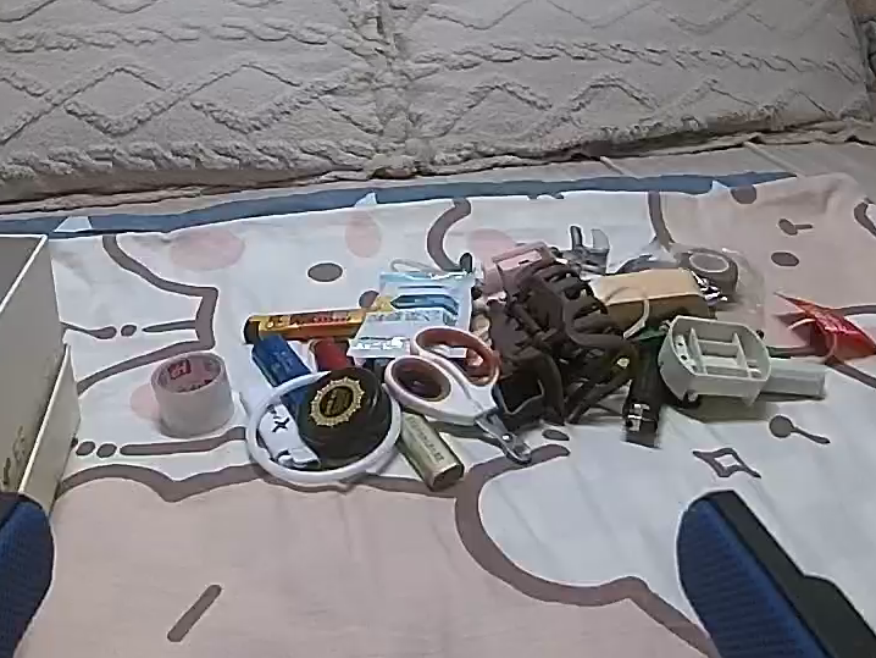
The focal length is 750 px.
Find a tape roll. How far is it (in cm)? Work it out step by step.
Position in the image: (193, 393)
Endpoints: (155, 403), (230, 387)
Apparent size = √((230 − 155)² + (403 − 387)²) = 77 px
Real size ≈ 4.3 cm
Distance = focal length × real size ÷ apparent size = 750 × 4.3 ÷ 77 = 41.9 cm
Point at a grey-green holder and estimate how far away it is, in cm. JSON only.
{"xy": [718, 366], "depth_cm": 37.8}
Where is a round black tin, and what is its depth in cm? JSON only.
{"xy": [343, 412], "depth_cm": 37.9}
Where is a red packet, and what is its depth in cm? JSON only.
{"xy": [837, 330], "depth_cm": 40.5}
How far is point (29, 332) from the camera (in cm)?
34.0
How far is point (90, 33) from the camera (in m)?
0.741
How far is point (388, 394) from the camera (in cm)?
39.1
